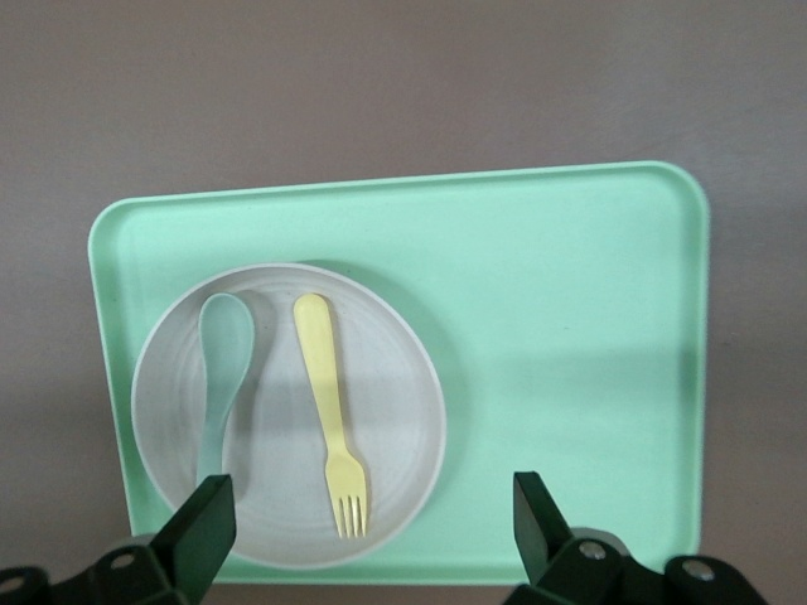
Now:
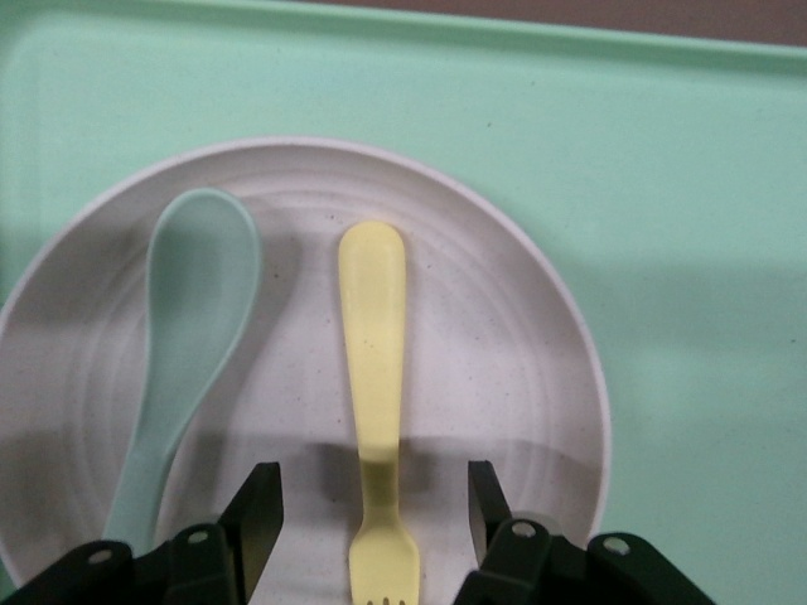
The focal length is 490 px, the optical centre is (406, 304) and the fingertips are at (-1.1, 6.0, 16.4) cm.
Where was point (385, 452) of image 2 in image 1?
[331, 412]
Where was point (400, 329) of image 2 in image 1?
[331, 348]
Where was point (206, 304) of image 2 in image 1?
[231, 348]
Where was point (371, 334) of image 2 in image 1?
[314, 352]
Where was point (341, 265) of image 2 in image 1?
[296, 320]
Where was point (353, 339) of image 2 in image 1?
[307, 357]
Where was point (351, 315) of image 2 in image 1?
[304, 345]
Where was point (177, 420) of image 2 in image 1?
[224, 407]
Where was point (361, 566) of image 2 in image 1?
[332, 478]
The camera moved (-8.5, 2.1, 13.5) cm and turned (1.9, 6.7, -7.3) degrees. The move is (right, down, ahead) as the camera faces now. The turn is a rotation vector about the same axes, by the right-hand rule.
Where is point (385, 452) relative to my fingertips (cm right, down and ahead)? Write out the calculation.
Same point in image 1: (331, 412)
Lens distortion: small
Corrected for the turn = (331, 412) rotated by (-1.9, -6.7, 7.3) degrees = (256, 418)
Disparity in x = 256 - 385 = -129 px
Pixels from centre = 256 - 406 = -150 px
Depth = (focal length * move right - pixels from centre * move ahead) / disparity = (490 * (-8.5) - (-150) * 13.5) / (-129) = (-4165 - (-2025)) / (-129) = -2140 / (-129) = 16.6 cm
Right of the camera = (x - centre x) * depth / focal length = (385 - 406) * 16.6 / 490 = -0.7 cm
Down from the camera = (y - centre y) * depth / focal length = (452 - 304) * 16.6 / 490 = 5.0 cm
From the fingertips = (right, down, depth) - fingertips = (-0.7, 5.0, 16.6) - (-1.1, 6.0, 16.4) = (0.4, -1.0, 0.2) cm
If I closed now, would that point be between the fingertips? yes
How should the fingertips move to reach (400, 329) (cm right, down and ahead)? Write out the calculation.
Same point in image 1: (331, 348)
Lens distortion: small
Corrected for the turn = (331, 348) rotated by (-1.9, -6.7, 7.3) degrees = (265, 352)
Disparity in x = 265 - 400 = -135 px
Pixels from centre = 265 - 406 = -141 px
Depth = (focal length * move right - pixels from centre * move ahead) / disparity = (490 * (-8.5) - (-141) * 13.5) / (-135) = (-4165 - (-1903.5)) / (-135) = -2261.5 / (-135) = 16.8 cm
Right of the camera = (x - centre x) * depth / focal length = (400 - 406) * 16.8 / 490 = -0.2 cm
Down from the camera = (y - centre y) * depth / focal length = (329 - 304) * 16.8 / 490 = 0.9 cm
From the fingertips = (right, down, depth) - fingertips = (-0.2, 0.9, 16.8) - (-1.1, 6.0, 16.4) = (0.9, -5.1, 0.4) cm
If I closed now, would that point be between the fingertips? no
